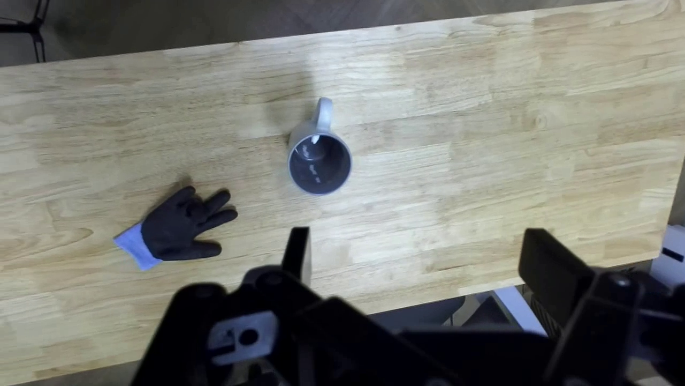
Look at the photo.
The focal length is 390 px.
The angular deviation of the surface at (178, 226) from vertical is 85 degrees.
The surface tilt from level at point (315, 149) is 11 degrees.
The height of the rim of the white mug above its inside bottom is 119 millimeters.
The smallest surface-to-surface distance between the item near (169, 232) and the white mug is 114 millimeters.
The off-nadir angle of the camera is 24 degrees.
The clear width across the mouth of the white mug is 77 millimeters.
